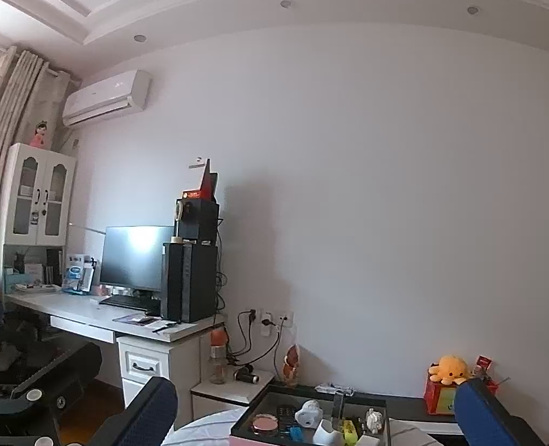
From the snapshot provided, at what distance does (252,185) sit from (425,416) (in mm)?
1451

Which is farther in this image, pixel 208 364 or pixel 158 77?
pixel 158 77

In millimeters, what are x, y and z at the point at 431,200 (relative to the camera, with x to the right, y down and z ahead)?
(772, -135, 1533)

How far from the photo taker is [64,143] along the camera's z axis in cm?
243.3

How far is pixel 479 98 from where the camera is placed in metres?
1.531

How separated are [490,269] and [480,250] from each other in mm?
113

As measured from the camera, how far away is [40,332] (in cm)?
179.6

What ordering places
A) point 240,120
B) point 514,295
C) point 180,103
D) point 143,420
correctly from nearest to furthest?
point 143,420, point 514,295, point 240,120, point 180,103

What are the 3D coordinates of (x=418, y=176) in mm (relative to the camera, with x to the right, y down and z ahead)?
(718, -259, 1569)

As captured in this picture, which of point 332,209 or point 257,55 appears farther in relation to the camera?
point 257,55

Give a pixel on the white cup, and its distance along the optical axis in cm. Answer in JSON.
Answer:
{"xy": [328, 433], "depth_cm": 48.4}

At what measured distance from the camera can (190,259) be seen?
1.475 metres

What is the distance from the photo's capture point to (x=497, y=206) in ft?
4.688

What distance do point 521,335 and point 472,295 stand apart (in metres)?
0.374

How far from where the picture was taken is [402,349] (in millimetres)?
1457

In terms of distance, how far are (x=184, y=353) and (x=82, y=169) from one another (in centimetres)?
179.1

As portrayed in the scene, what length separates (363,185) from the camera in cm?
164.0

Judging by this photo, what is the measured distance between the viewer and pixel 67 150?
7.870 feet
